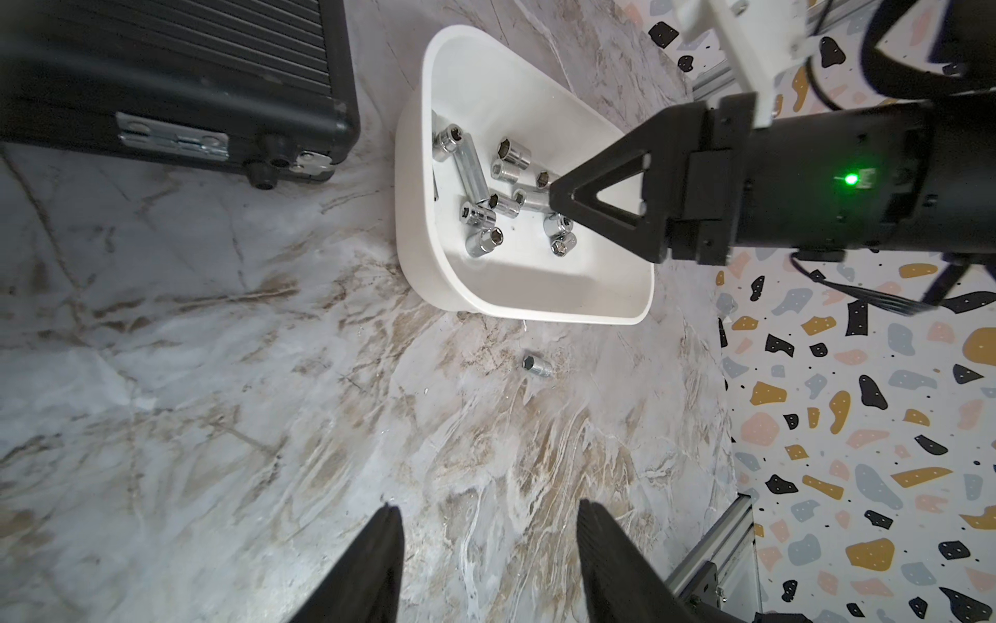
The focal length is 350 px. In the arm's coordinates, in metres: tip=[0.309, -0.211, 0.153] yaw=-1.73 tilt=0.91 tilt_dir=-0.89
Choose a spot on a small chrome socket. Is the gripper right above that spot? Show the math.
Small chrome socket: at (447, 139)
Spot straight below the gripper: (334, 451)
Gap right in the image: about 0.053 m
Gap up in the image: about 0.190 m
Image right, in the arm's axes = (cos(yaw), sin(yaw)) = (cos(-1.73), sin(-1.73)) = (-0.159, -0.987)
Image up, in the arm's axes = (-sin(yaw), cos(yaw)) = (0.987, -0.159)
Move = gap right * image right + gap up * image up = 0.053 * (-0.159, -0.987) + 0.190 * (0.987, -0.159) = (0.179, -0.083) m
Target = tip + move = (0.309, -0.211) + (0.179, -0.083) = (0.488, -0.294) m
Distance to move = sqrt(0.179^2 + (-0.083)^2) = 0.197 m
Lined up (within 0.02 m)? 0.197 >= 0.02, so no
